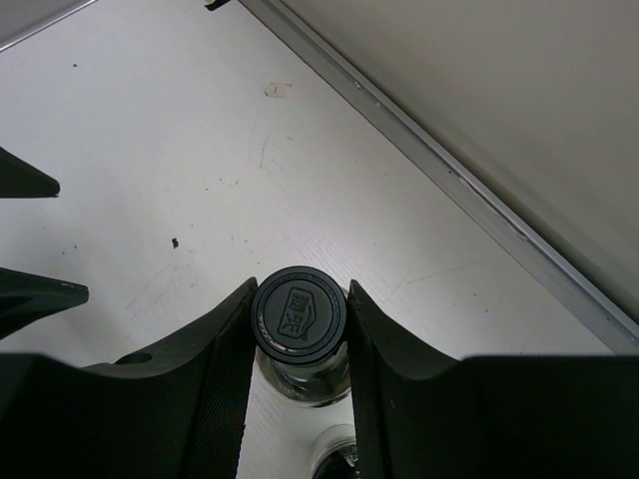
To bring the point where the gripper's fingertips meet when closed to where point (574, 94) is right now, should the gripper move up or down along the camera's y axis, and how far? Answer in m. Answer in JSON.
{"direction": "up", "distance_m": 0.132}

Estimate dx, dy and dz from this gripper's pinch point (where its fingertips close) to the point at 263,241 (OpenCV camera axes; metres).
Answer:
(-0.051, -0.020, 0.244)

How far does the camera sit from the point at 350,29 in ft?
1.48

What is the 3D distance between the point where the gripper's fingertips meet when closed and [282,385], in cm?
4.2

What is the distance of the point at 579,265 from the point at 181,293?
408 millimetres

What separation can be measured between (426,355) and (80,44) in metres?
0.58

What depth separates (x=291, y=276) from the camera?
0.12m

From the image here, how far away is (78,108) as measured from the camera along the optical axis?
1.473ft

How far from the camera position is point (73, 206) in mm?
407

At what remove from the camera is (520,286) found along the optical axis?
0.38m

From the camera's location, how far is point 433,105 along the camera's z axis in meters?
0.43

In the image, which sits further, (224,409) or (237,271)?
(237,271)

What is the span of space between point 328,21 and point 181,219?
0.977 ft

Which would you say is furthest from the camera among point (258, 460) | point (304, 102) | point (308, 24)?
point (308, 24)

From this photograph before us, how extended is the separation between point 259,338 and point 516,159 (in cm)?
35.8

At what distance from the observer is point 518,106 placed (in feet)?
1.12

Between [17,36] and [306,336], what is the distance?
23.78 inches

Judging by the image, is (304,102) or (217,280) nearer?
(217,280)

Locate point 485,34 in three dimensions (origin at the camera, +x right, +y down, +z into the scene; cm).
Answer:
(13.8, -17.5, 32.1)

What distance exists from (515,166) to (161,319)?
378 millimetres

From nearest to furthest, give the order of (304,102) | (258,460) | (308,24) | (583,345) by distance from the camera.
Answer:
(258,460)
(583,345)
(304,102)
(308,24)

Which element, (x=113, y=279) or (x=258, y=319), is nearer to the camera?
(x=258, y=319)

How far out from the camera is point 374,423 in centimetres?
7.3

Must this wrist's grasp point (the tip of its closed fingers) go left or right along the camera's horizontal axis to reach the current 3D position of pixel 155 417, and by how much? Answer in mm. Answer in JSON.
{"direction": "left", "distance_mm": 17}

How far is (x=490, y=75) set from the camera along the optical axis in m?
0.34

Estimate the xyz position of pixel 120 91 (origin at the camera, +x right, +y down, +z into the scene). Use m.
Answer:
(-0.235, -0.182, 0.456)

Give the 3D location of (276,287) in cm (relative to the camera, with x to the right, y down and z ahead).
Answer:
(-1.4, 1.3, 12.3)
